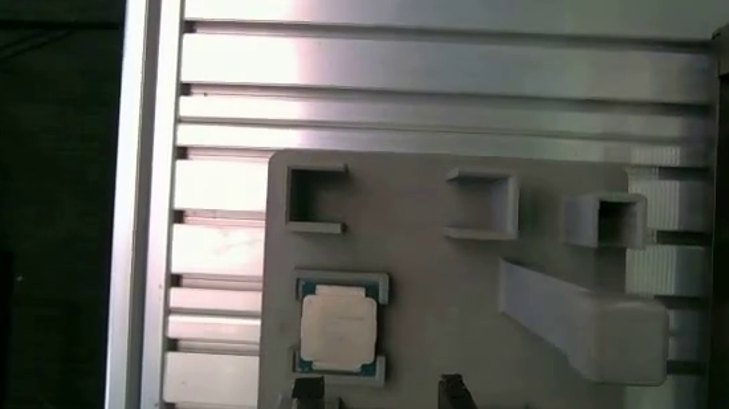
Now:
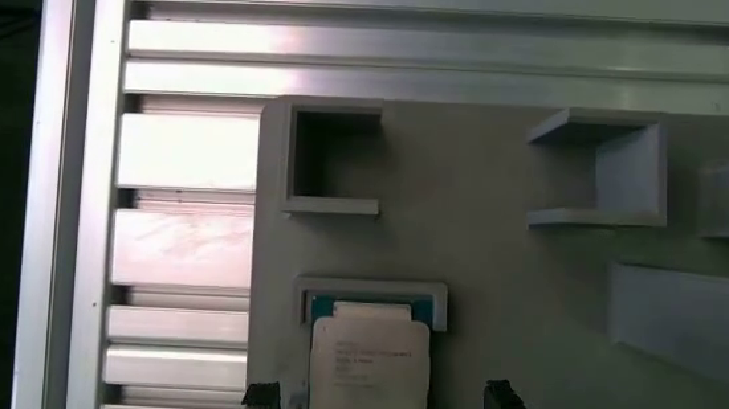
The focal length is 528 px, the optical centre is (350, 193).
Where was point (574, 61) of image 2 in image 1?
[480, 124]
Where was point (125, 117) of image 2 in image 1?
[177, 162]
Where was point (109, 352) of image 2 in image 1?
[170, 318]
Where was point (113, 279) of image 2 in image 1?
[172, 270]
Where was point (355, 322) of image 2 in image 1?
[330, 298]
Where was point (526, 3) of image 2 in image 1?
[448, 84]
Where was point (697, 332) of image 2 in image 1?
[527, 304]
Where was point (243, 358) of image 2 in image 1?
[258, 321]
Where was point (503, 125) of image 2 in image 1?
[429, 168]
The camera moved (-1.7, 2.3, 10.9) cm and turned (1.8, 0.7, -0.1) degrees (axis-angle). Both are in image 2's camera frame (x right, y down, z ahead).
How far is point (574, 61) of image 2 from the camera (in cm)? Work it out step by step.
Same point in image 1: (480, 124)
Lens distortion: small
Without the rotation = (480, 124) rotated by (-1.8, -0.7, 0.1) degrees = (473, 141)
Parallax in x = 473 - 574 = -101 px
Pixels from centre = 473 - 350 = 123 px
Depth = (focal length * move right - pixels from centre * move ahead) / parallax = (528 * (-1.7) - 123 * 10.9) / (-101) = (-897.6 - 1340.7) / (-101) = -2238.3 / (-101) = 22.2 cm
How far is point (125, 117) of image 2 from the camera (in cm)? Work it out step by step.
Same point in image 1: (177, 162)
Lens distortion: small
Without the rotation = (177, 162) rotated by (-1.8, -0.7, 0.1) degrees = (170, 178)
Parallax in y = 178 - 117 = 61 px
Pixels from centre = 178 - 193 = -15 px
Depth = (focal length * move down - pixels from centre * move ahead) / parallax = (528 * 2.3 - (-15) * 10.9) / 61 = (1214.4 - (-163.5)) / 61 = 1377.9 / 61 = 22.6 cm
